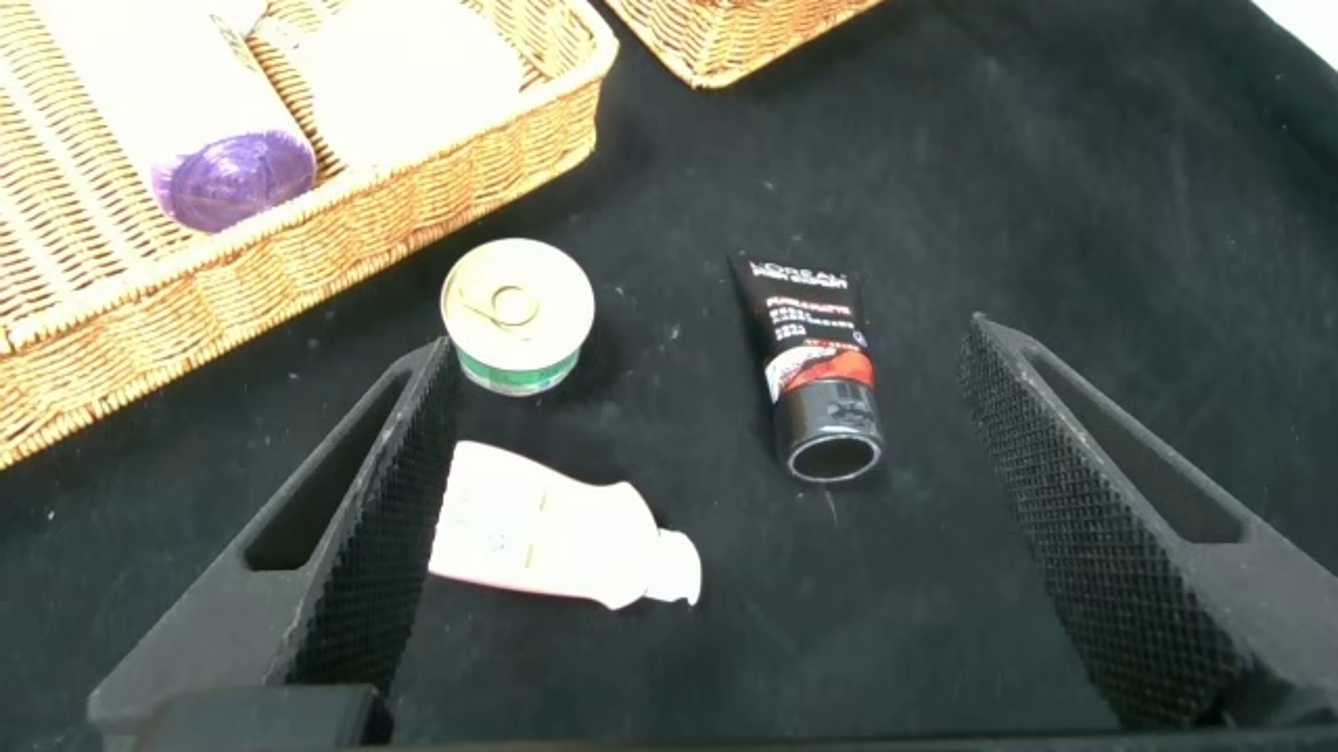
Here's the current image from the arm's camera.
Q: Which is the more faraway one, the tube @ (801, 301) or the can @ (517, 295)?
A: Farther: the tube
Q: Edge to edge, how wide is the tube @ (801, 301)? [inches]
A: Looks like 1.9 inches.
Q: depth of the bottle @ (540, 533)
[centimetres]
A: About 26.2 centimetres from the camera.
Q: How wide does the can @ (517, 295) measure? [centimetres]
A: Roughly 6.3 centimetres.
